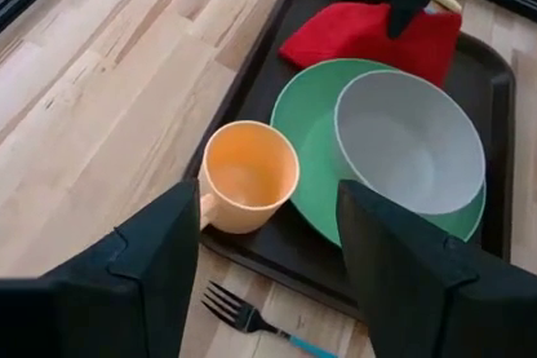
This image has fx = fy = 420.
Operator: how much do we translate the arm in the plane at right angles to the fingers to target the fork
Options: 12 millimeters to the left, 237 millimeters up | 12 millimeters to the left, 237 millimeters down
Robot: 12 millimeters to the left, 237 millimeters down
Operator: Robot self-check: advance 600 millimeters in gripper direction; still short of the yellow cup?
Options: Yes | No
Robot: No
Operator: What direction, left or right, puts the gripper in line with the green plate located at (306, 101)?
Options: right | left
Robot: right
Operator: find the forward offset of the fork from the fingertips along the gripper's axis
Options: 356 millimeters | 210 millimeters
Robot: 210 millimeters
